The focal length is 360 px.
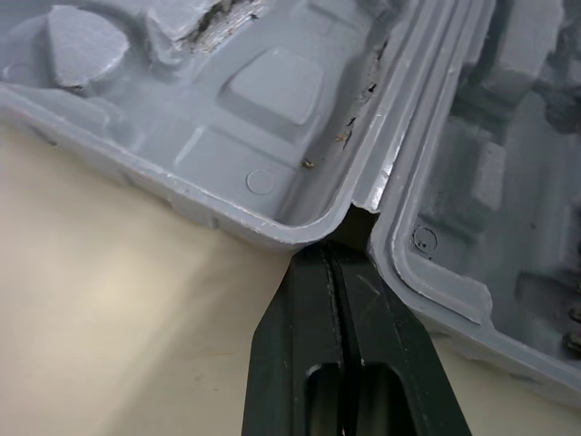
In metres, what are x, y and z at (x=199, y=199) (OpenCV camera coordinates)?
(-0.021, -0.005, 0.080)

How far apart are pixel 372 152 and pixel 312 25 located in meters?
0.069

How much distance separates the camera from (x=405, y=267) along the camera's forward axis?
0.252ft

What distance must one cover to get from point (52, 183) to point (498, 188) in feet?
0.422

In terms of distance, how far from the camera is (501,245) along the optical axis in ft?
0.355

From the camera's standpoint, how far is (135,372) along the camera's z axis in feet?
0.278

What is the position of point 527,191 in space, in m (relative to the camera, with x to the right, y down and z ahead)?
(0.077, -0.010, 0.117)

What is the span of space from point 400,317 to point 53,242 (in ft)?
0.284

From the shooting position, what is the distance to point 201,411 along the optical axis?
0.281ft

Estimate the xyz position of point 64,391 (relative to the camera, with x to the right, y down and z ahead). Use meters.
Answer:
(-0.053, 0.039, 0.081)

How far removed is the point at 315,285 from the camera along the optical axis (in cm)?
6.8

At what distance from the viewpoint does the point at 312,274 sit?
0.233 feet

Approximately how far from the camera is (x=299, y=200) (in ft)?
0.324

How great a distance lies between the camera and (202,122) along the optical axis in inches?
4.11

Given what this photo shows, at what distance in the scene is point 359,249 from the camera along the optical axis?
82 mm

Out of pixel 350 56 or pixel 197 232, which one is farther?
pixel 350 56

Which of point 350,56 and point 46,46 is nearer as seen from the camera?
point 46,46

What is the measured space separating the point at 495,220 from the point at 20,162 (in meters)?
0.134

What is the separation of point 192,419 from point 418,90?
0.102 meters

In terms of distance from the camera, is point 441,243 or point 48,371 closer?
point 48,371

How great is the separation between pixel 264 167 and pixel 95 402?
0.072 meters
